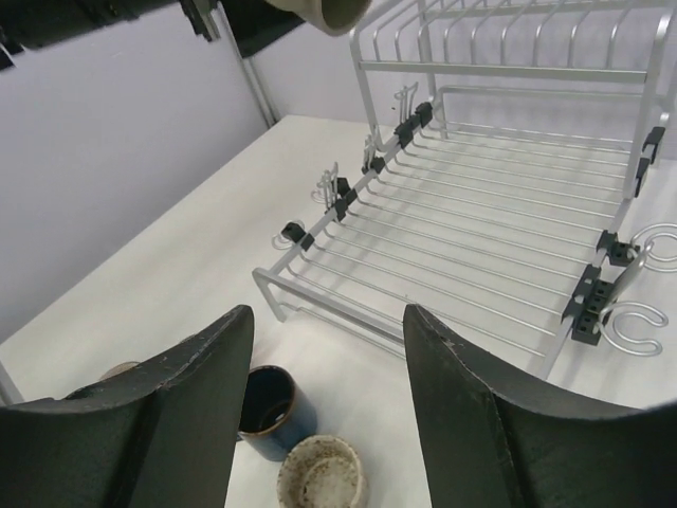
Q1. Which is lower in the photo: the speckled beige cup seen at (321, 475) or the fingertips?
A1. the speckled beige cup seen at (321, 475)

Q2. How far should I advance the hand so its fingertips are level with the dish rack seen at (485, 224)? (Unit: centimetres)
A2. 29.3 centimetres

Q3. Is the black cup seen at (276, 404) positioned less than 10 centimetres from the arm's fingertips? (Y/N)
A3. N

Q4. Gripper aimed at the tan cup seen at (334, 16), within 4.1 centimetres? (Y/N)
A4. Y

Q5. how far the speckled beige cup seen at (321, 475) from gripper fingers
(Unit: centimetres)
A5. 27.6 centimetres

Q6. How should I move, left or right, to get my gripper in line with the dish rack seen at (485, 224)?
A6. right

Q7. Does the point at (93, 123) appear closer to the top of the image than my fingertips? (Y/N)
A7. Y

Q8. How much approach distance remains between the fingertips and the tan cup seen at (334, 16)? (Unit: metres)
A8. 0.207 metres

